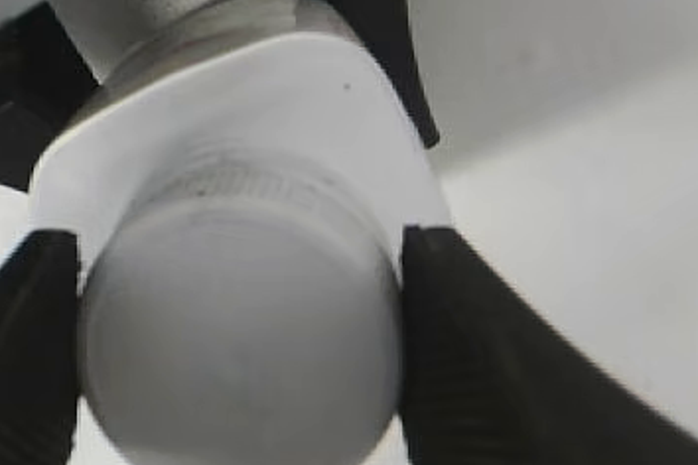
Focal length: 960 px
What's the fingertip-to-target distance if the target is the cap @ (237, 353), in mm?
13

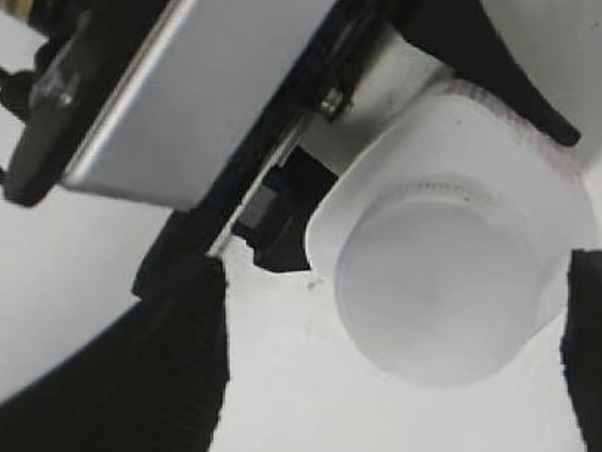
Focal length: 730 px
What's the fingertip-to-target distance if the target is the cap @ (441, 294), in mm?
15

